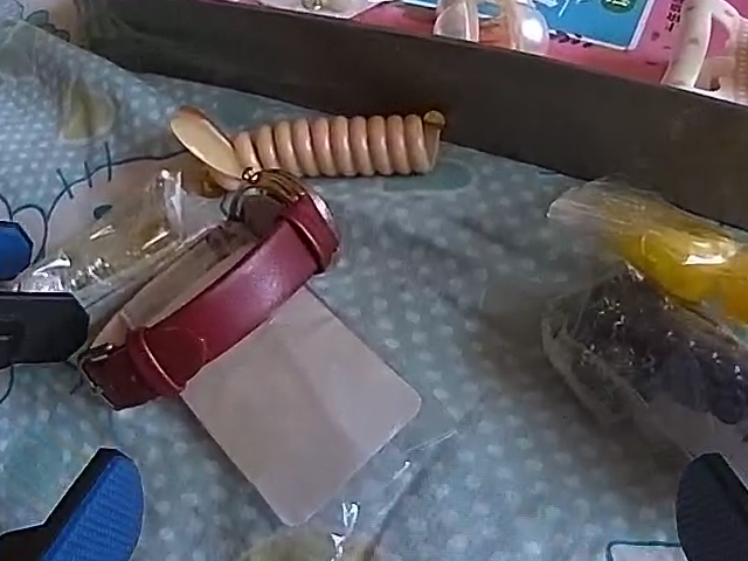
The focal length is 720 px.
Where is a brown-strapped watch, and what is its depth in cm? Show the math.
Location: (282, 226)
Edges: (119, 408), (315, 193)
Apparent size = √((315 − 119)² + (408 − 193)²) = 291 px
True size ≈ 7.0 cm
Depth = focal length × true size / apparent size = 720 × 7.0 / 291 = 17.3 cm
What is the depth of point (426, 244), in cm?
19.4
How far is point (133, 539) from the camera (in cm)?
10.6
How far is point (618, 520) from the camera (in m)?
0.144
